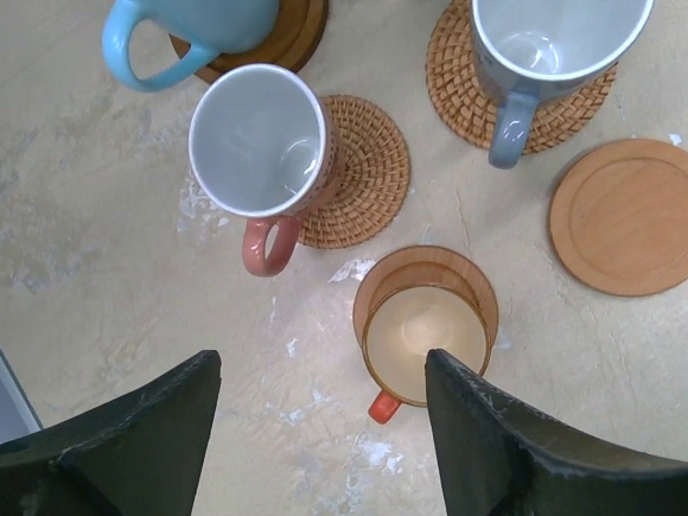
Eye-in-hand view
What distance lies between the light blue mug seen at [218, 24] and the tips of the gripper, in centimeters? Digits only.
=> 20.2
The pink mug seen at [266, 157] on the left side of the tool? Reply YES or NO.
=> YES
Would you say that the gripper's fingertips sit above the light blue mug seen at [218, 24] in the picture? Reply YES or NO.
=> NO
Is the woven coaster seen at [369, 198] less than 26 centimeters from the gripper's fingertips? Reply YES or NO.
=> YES
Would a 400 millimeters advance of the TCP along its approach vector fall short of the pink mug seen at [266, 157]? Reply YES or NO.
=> NO
